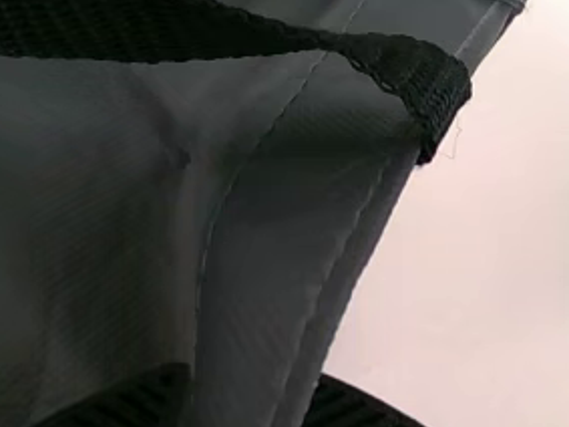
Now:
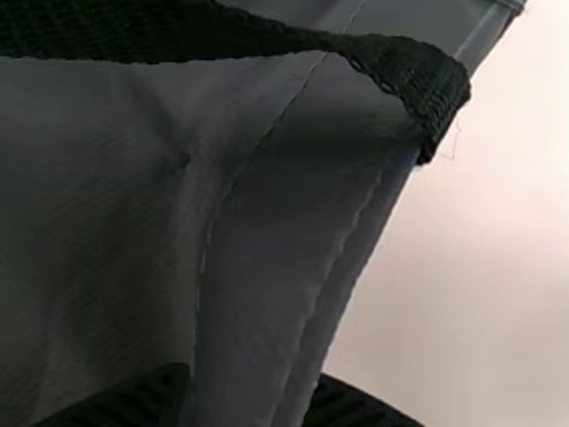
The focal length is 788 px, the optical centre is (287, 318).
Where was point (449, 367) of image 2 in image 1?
[449, 367]
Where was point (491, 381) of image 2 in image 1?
[491, 381]
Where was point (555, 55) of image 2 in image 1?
[555, 54]
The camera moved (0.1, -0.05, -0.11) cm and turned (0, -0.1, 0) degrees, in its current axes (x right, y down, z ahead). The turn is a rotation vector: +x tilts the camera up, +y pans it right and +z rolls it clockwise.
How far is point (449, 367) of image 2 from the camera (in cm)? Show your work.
In image 1: (449, 367)
Lens distortion: small
Corrected for the turn = (449, 367) rotated by (0, 0.1, 0) degrees = (450, 367)
Parallax in x = 450 - 449 = 1 px, too small to triangulate
Estimated depth ≈ 42.4 cm
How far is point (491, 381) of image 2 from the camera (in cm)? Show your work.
In image 1: (491, 381)
Lens distortion: small
Corrected for the turn = (491, 381) rotated by (0, 0.1, 0) degrees = (492, 381)
Parallax in x = 492 - 491 = 1 px, too small to triangulate
Estimated depth ≈ 43.6 cm
